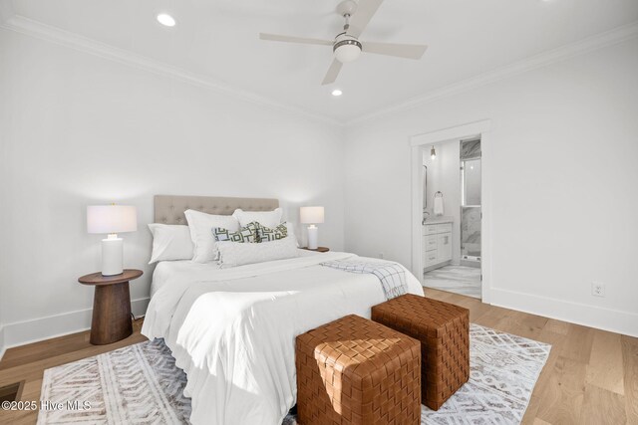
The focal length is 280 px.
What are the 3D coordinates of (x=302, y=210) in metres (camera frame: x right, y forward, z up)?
(-0.23, 4.00, 0.03)

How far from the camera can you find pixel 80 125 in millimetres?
2561

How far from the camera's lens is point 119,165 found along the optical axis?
9.04 feet

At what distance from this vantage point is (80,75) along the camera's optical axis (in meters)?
2.57

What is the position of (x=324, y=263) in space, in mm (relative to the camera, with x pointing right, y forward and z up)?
(48, 2459, -441)

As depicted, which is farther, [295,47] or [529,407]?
[295,47]

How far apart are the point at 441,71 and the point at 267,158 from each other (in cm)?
236

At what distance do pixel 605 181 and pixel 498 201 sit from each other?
0.86m

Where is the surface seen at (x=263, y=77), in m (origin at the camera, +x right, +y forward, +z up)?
(-0.64, 3.26, 1.56)

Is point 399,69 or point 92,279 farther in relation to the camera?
point 399,69

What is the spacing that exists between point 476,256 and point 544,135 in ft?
10.7

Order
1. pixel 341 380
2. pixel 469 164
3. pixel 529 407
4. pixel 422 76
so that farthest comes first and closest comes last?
pixel 469 164 → pixel 422 76 → pixel 529 407 → pixel 341 380

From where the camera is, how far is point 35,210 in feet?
7.75

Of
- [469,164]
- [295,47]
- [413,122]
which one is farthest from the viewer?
[469,164]

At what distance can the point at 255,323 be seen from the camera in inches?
54.8

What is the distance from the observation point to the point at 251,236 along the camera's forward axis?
2836mm

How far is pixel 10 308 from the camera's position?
7.48 feet

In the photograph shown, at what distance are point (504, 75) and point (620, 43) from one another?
0.87 meters

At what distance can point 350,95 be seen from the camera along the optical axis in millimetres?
3803

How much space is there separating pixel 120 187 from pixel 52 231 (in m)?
0.63

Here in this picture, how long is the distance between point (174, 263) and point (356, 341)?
1.96 meters

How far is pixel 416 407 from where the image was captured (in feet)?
4.48

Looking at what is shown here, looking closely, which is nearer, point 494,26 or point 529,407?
point 529,407
